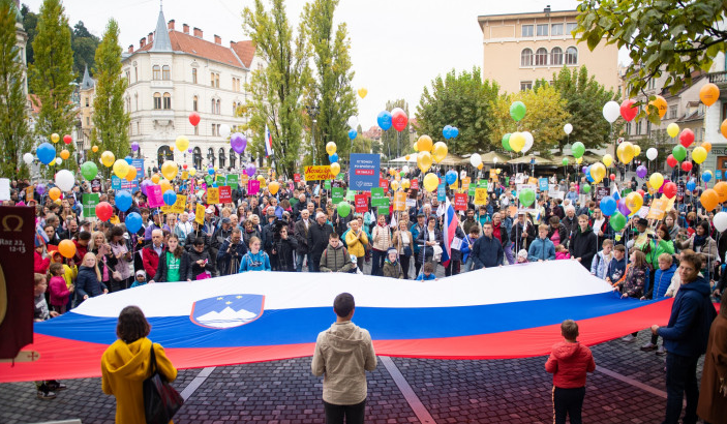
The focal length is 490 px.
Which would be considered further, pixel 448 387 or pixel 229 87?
pixel 229 87

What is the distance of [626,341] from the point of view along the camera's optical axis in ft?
26.1

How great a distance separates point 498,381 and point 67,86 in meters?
28.1

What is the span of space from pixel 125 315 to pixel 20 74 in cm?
2573

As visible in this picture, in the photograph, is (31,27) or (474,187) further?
(31,27)

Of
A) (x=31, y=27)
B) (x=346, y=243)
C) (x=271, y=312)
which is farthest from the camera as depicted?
(x=31, y=27)

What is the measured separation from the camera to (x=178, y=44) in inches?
2380

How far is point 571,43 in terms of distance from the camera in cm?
5340

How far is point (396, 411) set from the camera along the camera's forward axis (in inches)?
223

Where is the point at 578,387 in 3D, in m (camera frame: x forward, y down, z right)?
(4.51, 1.62, 1.99)

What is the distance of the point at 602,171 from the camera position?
46.1ft

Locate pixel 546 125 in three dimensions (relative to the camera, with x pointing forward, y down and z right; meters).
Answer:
(38.05, -6.76, 14.32)

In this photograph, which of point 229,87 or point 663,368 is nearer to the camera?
point 663,368

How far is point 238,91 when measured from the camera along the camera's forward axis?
230 ft

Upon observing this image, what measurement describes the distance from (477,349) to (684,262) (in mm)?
2231

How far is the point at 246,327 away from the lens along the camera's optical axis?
5.89m

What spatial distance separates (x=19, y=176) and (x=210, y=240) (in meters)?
18.7

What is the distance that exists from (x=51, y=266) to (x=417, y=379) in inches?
216

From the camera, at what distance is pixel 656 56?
4.51m

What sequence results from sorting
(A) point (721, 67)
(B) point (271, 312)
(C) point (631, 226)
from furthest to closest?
(A) point (721, 67) → (C) point (631, 226) → (B) point (271, 312)

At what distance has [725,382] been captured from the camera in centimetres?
409

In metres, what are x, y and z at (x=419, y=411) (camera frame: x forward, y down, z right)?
(5.64, 2.31, 0.65)

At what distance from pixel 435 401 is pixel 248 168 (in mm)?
16671
